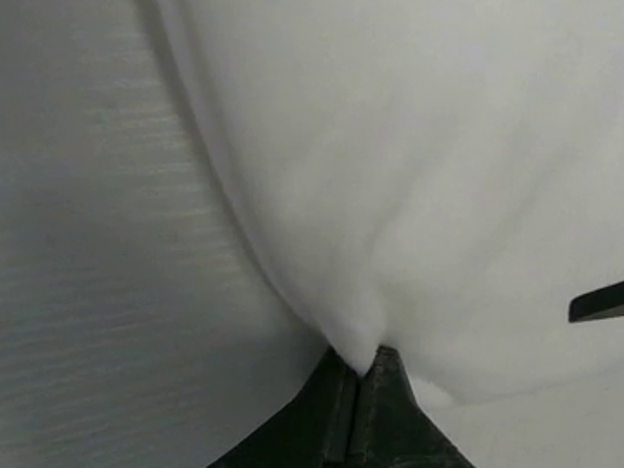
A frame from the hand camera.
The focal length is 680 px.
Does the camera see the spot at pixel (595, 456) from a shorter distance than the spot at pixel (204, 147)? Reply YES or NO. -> NO.
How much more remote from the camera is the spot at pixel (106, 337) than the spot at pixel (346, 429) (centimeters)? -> The depth of the spot at pixel (106, 337) exceeds that of the spot at pixel (346, 429) by 3 centimetres.
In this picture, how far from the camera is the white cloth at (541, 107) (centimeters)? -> Relative to the camera, the white cloth at (541, 107) sits at a depth of 13 centimetres.
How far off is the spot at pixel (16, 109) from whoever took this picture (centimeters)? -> The camera sees the spot at pixel (16, 109) at a depth of 11 centimetres.
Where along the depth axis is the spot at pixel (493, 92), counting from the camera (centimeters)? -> The spot at pixel (493, 92) appears at a camera distance of 12 centimetres.
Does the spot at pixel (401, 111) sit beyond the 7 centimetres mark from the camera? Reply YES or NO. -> YES.
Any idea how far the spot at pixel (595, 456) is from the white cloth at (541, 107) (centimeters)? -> As the crow flies, the spot at pixel (595, 456) to the white cloth at (541, 107) is 12 centimetres.
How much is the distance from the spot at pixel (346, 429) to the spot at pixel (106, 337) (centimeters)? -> The direct distance between the spot at pixel (346, 429) and the spot at pixel (106, 337) works out to 5 centimetres.
